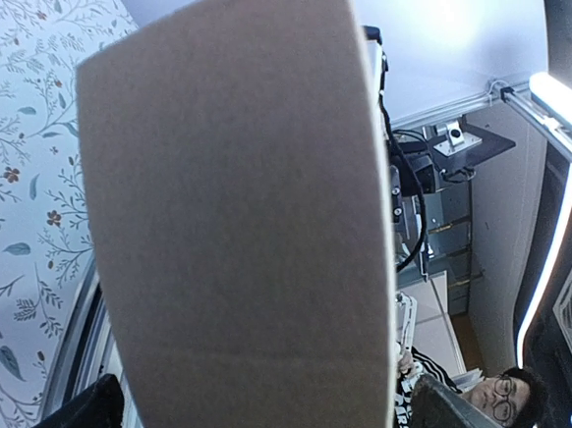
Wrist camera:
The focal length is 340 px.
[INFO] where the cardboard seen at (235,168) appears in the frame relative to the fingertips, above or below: Above.
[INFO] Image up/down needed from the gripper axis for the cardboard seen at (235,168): Up.
